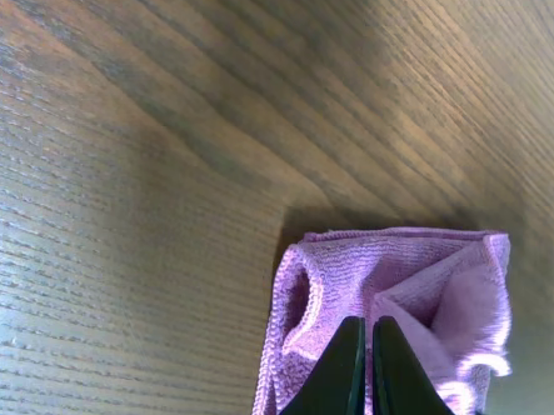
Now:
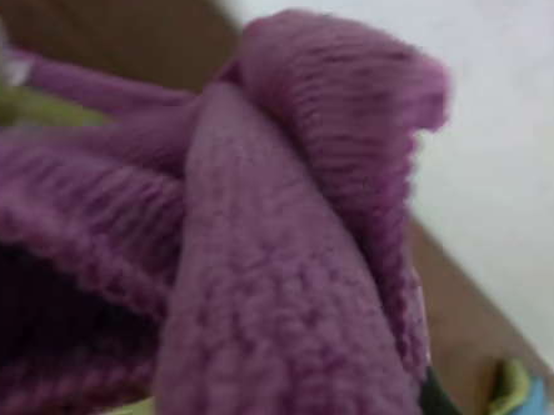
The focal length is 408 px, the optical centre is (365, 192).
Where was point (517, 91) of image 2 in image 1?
out of view
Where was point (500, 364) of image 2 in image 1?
out of view
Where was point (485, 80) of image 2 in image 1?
out of view
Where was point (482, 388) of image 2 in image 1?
out of view
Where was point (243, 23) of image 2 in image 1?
out of view
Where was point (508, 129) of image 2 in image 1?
out of view
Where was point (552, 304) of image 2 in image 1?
out of view
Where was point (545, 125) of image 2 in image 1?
out of view
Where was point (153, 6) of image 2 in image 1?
out of view
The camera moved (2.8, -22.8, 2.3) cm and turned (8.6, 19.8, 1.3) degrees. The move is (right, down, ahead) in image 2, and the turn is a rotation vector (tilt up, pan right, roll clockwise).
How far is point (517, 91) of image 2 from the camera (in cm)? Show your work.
Match in image 1: out of view, so can't triangulate
Depth ≈ 26.0 cm
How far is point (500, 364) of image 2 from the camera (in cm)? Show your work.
Match in image 1: out of view, so can't triangulate
Depth ≈ 63.0 cm
